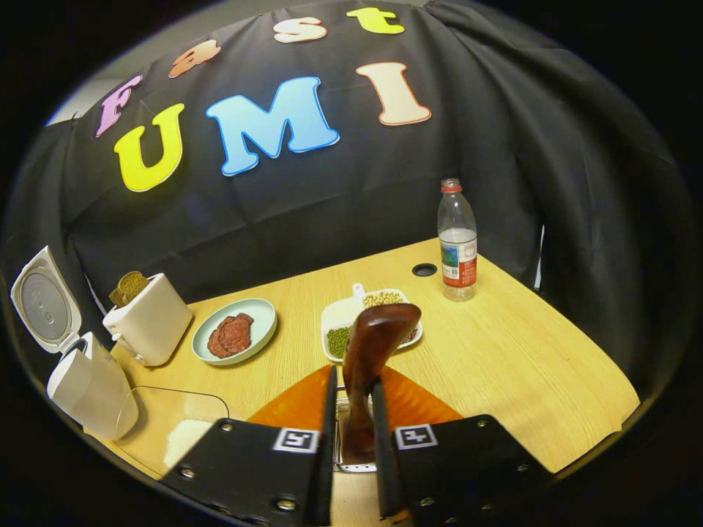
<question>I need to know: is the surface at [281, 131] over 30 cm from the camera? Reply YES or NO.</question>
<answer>YES</answer>
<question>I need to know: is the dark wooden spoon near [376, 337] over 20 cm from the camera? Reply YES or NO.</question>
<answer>NO</answer>
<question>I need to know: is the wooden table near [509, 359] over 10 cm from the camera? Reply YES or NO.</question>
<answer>YES</answer>
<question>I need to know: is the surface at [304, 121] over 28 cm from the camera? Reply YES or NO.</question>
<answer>YES</answer>
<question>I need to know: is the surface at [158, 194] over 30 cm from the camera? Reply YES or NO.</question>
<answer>YES</answer>
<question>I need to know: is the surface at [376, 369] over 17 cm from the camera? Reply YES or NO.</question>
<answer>NO</answer>
